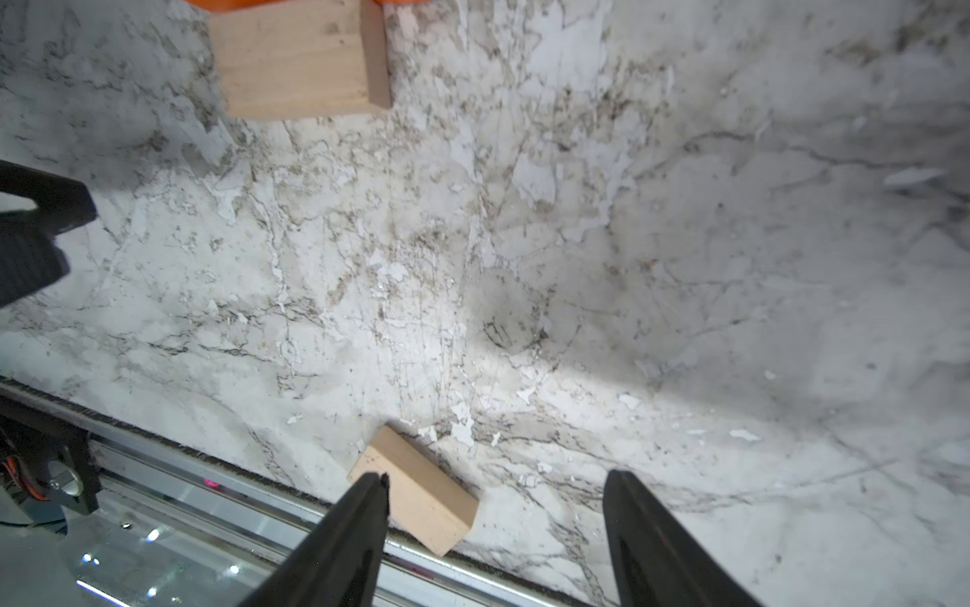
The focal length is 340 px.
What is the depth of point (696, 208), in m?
0.105
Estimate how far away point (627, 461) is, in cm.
13.7
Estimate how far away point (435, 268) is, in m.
0.134
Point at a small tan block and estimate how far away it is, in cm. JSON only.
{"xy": [432, 507], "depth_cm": 15.3}
